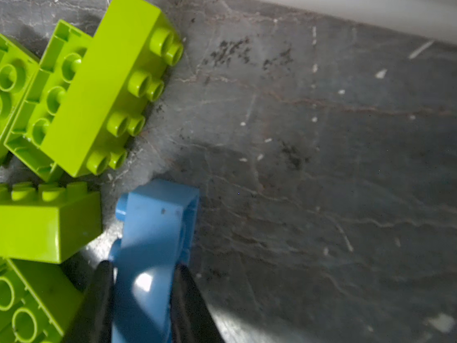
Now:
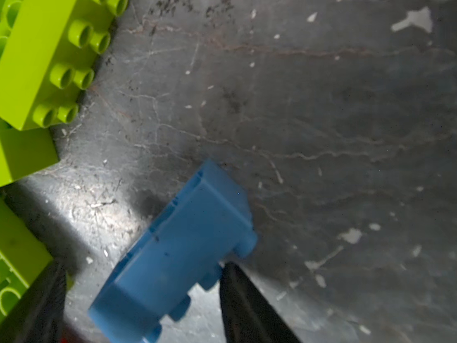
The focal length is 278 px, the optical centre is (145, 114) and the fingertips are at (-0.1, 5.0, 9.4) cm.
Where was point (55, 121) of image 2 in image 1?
[106, 167]
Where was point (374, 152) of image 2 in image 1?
out of view
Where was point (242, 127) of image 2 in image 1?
[304, 185]
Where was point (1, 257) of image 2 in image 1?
[39, 306]
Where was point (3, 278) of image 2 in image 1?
[41, 330]
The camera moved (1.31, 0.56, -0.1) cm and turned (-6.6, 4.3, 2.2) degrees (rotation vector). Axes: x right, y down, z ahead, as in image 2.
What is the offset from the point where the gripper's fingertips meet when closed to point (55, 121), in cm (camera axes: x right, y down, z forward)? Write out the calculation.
In image 1: (106, 167)
Lens distortion: small
With the camera's turn undone = (106, 167) rotated by (6.6, -4.3, -2.2) degrees = (87, 137)
Parallax in x = 87 - 55 = 32 px
Pixels from centre = 87 - 145 = -58 px
Depth = (focal length · move right - pixels from centre · move ahead) / parallax = (278 · 1.31 - (-58) · (-0.1)) / 32 = (364.18 - 5.8) / 32 = 358.38 / 32 = 11.2 cm
Right of the camera = (x - centre x) · depth / focal length = (55 - 145) · 11.2 / 278 = -3.6 cm
Down from the camera = (y - centre y) · depth / focal length = (121 - 114) · 11.2 / 278 = 0.3 cm
From the fingertips = (right, down, depth) - fingertips = (-3.6, 0.3, 11.2) - (-0.1, 5.0, 9.4) = (-3.5, -4.7, 1.8) cm
Would closing now pinch that exact spot? no
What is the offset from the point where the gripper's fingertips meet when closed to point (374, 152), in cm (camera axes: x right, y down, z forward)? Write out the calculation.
In image 1: out of view, so can't triangulate
Depth by eye ≈ 9.8 cm
Right of the camera = (x - centre x) · depth / focal length = (374 - 145) · 9.8 / 278 = 8.1 cm
Down from the camera = (y - centre y) · depth / focal length = (152 - 114) · 9.8 / 278 = 1.3 cm
From the fingertips = (right, down, depth) - fingertips = (8.1, 1.3, 9.8) - (-0.1, 5.0, 9.4) = (8.2, -3.7, 0.4) cm
Would closing now pinch that exact spot? no
